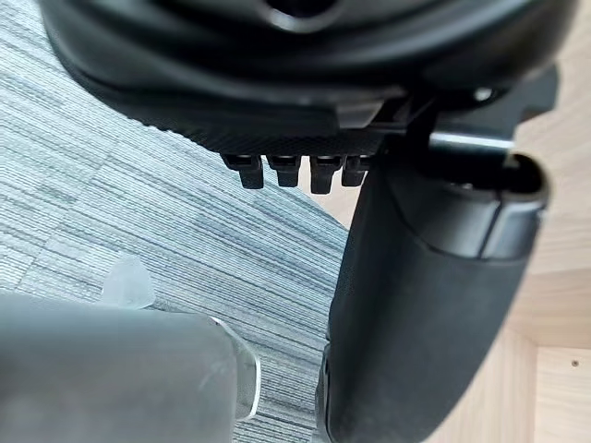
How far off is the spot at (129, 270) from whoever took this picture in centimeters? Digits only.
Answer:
40.9
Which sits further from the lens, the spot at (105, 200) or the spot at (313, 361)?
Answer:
spot at (313, 361)
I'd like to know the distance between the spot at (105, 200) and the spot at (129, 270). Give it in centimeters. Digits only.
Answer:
11.2
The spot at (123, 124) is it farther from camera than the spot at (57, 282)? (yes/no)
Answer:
yes
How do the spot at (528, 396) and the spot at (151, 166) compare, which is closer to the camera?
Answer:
spot at (151, 166)
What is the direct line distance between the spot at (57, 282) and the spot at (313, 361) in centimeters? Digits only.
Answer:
40.1
